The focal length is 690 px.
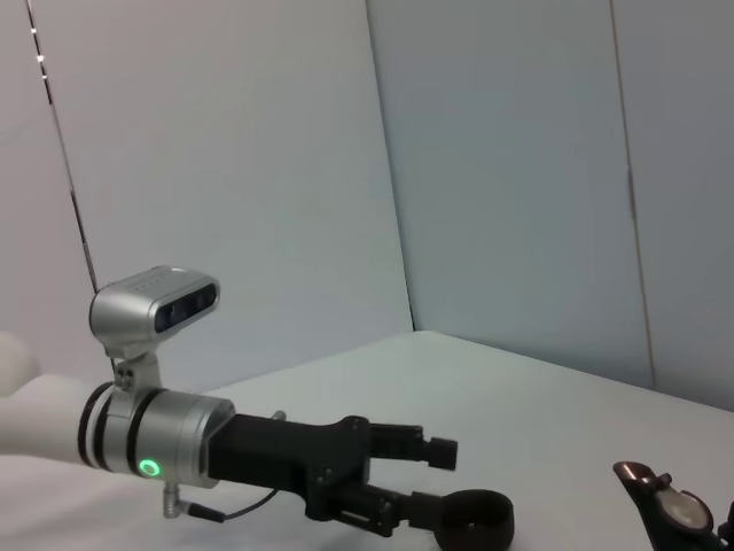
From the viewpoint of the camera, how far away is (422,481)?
1.778ft

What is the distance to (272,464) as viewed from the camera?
401 millimetres

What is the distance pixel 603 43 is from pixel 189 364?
1.930 ft

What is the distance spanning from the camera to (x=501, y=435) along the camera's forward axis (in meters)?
0.60

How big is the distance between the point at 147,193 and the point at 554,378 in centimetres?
50.8

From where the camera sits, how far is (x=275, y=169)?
893 mm

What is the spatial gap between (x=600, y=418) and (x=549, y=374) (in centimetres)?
13.2

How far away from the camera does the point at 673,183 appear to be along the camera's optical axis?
0.60 metres

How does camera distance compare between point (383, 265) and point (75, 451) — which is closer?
point (75, 451)

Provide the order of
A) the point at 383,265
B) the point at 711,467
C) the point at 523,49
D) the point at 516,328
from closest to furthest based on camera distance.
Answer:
the point at 711,467 < the point at 523,49 < the point at 516,328 < the point at 383,265

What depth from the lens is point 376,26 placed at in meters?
0.93

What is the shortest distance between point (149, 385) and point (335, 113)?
0.57 metres

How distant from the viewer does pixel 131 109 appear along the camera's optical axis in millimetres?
806

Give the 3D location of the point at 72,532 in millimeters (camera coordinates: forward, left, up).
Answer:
(548, 236, -199)

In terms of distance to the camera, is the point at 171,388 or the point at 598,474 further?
the point at 171,388

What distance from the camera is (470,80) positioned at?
0.80m

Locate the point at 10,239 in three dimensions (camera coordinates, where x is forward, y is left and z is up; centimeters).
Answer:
(76.3, 39.6, 4.1)

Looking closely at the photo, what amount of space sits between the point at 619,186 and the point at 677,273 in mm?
96

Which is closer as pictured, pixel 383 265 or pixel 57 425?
pixel 57 425

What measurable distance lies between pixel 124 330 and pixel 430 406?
36.8cm

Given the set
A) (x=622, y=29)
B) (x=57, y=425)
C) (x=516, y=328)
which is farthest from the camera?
(x=516, y=328)

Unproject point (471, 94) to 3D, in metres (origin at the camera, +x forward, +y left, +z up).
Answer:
(0.799, -0.112, 0.209)

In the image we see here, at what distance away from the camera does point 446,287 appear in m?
0.93
